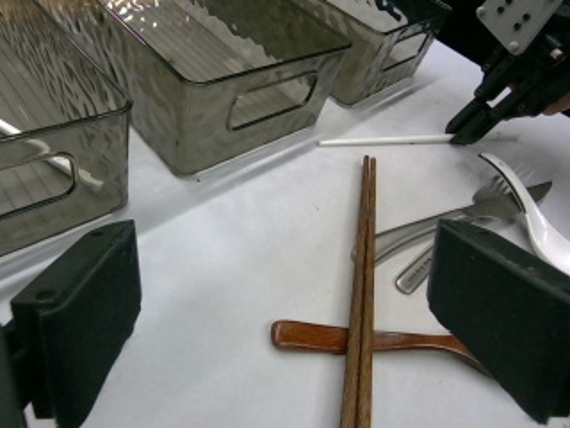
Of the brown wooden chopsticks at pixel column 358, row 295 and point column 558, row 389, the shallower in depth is point column 558, row 389.
